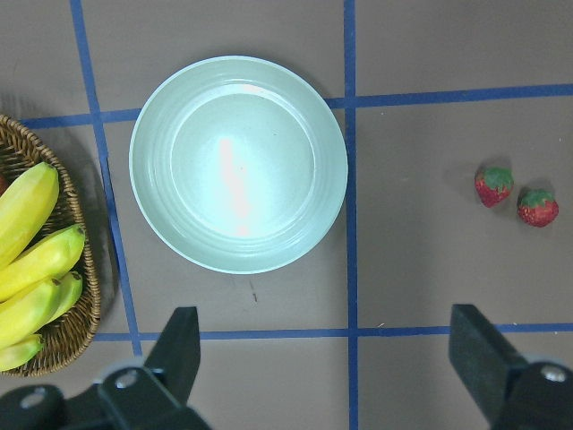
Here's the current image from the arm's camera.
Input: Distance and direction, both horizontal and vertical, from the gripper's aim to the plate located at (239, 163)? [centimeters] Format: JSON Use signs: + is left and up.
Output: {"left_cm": 6.7, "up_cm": 3.6}
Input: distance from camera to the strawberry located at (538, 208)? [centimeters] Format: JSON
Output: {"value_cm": 36.8}
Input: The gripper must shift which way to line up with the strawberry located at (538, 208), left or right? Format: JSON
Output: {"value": "right"}
